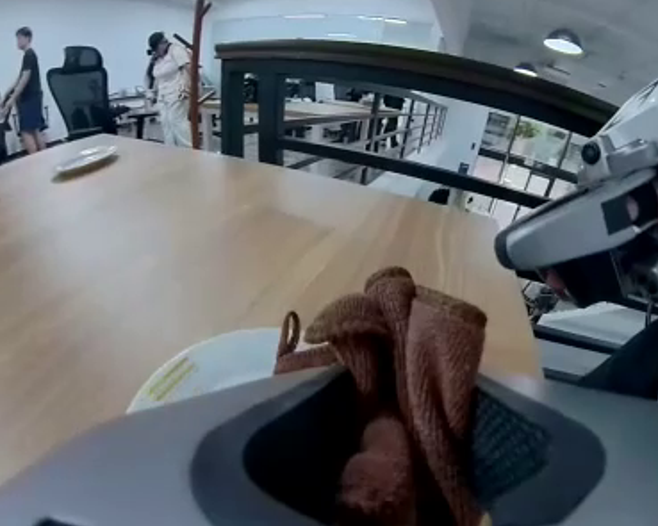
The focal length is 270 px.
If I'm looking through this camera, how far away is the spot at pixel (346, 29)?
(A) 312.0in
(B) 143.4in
(B)
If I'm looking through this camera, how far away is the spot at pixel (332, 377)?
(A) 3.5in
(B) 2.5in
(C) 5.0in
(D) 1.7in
(A)
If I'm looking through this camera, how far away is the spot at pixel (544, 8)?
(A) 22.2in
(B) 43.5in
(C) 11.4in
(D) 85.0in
(D)
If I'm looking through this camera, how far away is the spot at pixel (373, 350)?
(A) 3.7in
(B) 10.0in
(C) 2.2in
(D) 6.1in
(A)
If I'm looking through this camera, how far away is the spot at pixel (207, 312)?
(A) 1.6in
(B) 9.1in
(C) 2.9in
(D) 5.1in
(B)
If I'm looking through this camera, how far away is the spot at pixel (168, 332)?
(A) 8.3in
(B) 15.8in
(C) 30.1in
(A)
